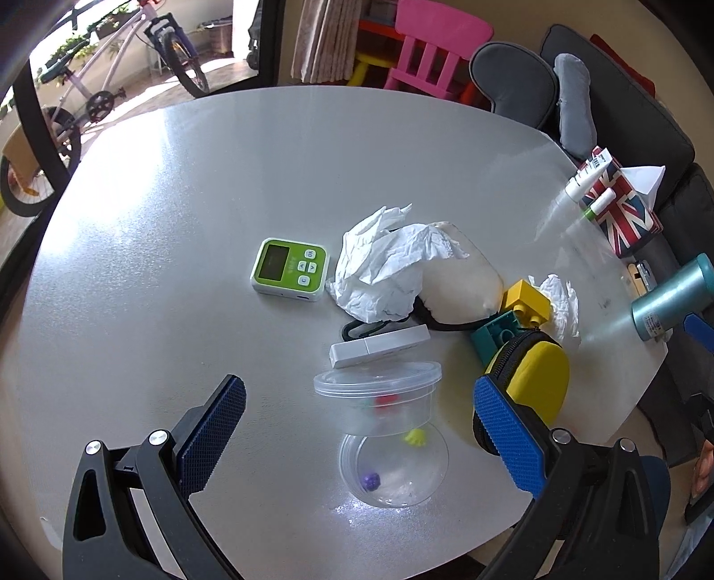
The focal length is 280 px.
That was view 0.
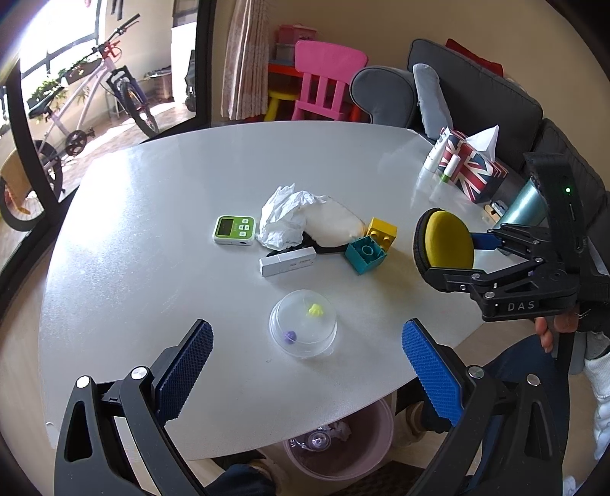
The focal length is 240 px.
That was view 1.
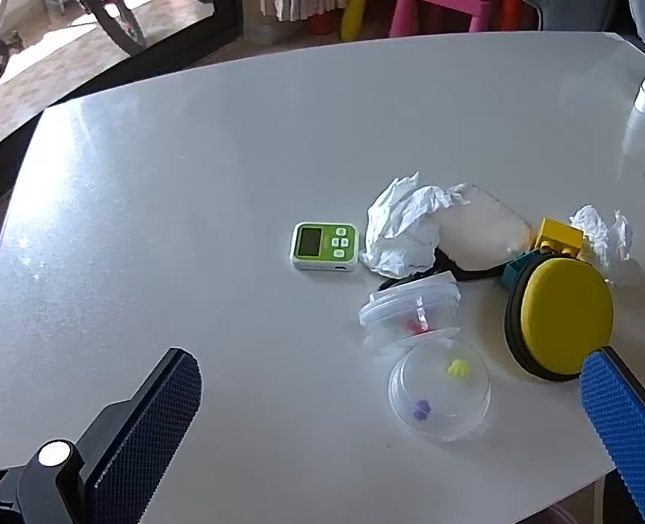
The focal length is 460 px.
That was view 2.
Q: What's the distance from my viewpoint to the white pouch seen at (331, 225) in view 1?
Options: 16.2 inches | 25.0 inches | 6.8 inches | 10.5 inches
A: 10.5 inches
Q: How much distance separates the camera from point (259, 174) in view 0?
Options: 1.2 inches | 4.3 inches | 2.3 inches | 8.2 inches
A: 8.2 inches
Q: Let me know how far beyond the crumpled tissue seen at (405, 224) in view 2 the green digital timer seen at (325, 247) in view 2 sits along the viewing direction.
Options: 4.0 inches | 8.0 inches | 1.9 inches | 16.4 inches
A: 1.9 inches
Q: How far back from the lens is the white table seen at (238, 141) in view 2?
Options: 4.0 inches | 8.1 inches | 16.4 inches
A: 16.4 inches
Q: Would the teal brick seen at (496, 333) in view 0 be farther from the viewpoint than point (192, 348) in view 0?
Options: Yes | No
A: Yes
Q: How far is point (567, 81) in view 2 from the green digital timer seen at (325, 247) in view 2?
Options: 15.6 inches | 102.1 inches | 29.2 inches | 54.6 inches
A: 15.6 inches
